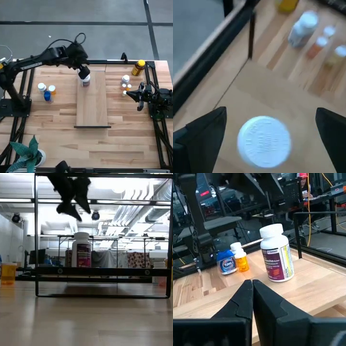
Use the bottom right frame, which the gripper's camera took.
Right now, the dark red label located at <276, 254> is 9.5 in from the gripper tips.
